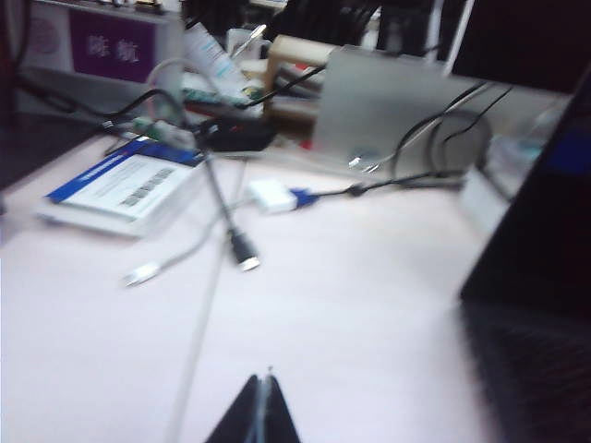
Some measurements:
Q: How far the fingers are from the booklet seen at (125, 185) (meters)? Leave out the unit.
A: 0.40
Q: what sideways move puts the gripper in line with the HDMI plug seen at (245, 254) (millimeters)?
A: left by 48
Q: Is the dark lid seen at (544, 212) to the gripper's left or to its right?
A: right
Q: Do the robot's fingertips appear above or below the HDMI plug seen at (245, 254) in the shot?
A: below
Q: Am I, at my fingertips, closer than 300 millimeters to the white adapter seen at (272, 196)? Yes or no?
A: no
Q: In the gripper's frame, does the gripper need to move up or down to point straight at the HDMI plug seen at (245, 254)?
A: down
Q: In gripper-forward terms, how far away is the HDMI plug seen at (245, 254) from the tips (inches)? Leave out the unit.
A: 10
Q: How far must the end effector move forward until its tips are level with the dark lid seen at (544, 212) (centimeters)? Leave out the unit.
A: 24
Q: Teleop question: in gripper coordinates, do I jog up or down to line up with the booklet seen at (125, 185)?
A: down
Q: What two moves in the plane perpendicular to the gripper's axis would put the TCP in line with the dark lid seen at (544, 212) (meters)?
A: right by 0.20, then down by 0.08
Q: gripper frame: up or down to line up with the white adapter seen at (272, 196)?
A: down
